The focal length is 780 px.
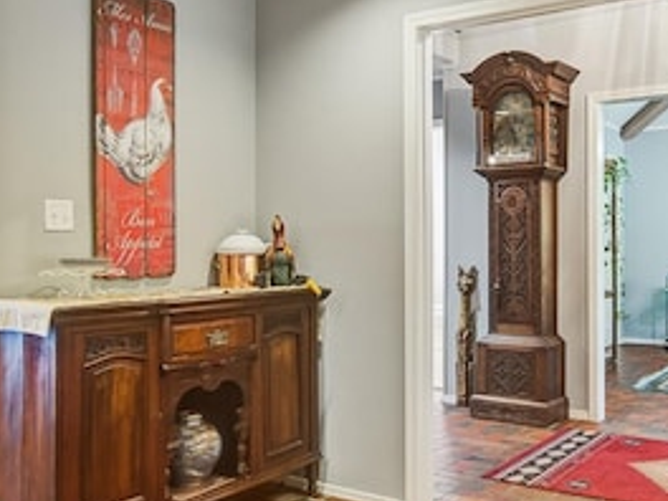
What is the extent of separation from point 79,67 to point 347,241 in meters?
1.44

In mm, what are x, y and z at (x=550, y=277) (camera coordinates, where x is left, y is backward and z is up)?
(-1525, -5452, -182)

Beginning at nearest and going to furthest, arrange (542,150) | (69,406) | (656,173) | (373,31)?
(69,406)
(373,31)
(542,150)
(656,173)

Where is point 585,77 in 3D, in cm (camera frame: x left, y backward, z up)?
(-183, -556, 126)

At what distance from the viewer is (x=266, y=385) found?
11.6 ft

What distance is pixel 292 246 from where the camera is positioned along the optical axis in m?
3.99

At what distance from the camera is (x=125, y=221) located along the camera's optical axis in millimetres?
3455

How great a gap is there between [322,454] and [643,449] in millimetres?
2077

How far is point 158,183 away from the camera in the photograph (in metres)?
3.61

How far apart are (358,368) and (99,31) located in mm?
1914

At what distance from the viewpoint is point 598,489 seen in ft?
12.8

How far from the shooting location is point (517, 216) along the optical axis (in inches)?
214

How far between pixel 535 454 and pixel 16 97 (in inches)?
132

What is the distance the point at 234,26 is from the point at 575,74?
271cm

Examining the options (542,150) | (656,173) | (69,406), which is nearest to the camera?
(69,406)

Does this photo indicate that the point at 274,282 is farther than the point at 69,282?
Yes

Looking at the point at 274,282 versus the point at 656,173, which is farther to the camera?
the point at 656,173

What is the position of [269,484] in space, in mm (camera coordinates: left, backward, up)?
(294, -3704, -1087)

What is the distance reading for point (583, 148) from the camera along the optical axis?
5534 millimetres

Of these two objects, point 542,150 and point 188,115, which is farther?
point 542,150

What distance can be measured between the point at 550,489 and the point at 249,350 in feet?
5.62

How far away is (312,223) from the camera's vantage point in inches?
155

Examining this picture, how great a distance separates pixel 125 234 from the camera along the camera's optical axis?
346 cm
